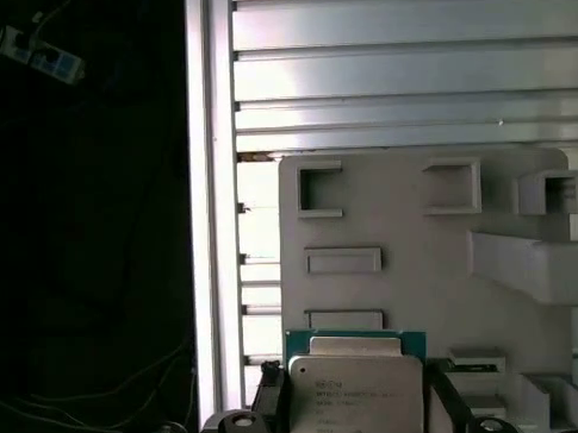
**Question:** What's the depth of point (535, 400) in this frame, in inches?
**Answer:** 12.6 inches

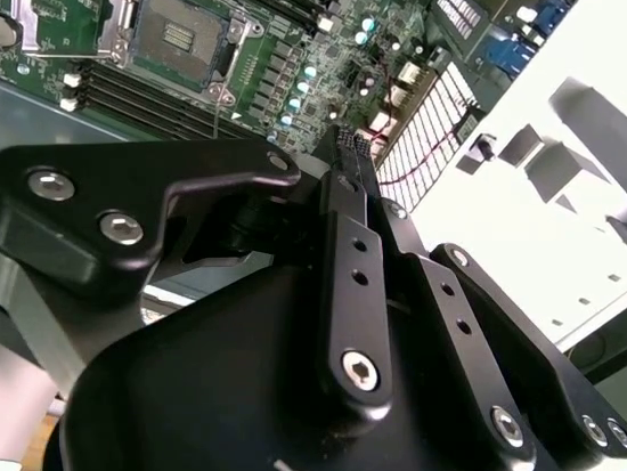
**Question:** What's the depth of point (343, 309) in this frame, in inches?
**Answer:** 3.1 inches

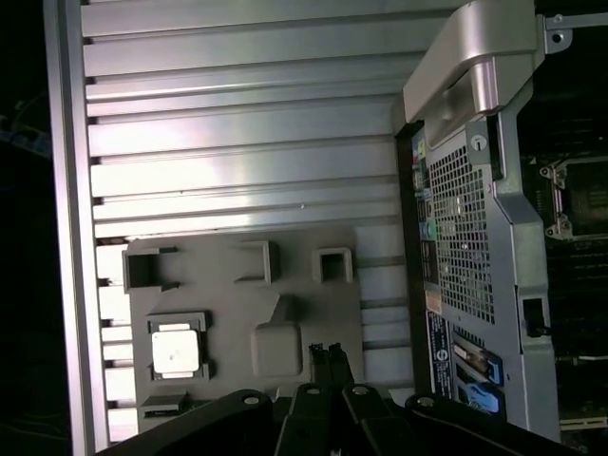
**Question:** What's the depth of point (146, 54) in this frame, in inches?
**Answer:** 14.5 inches

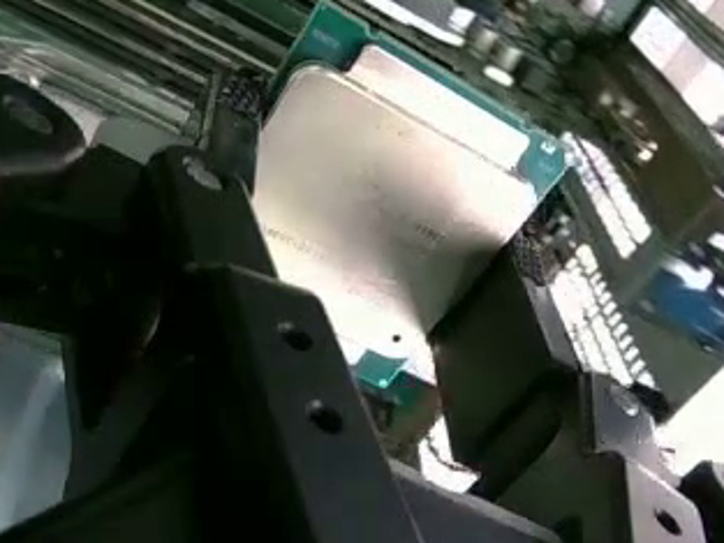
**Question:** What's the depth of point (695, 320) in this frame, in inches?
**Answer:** 9.9 inches

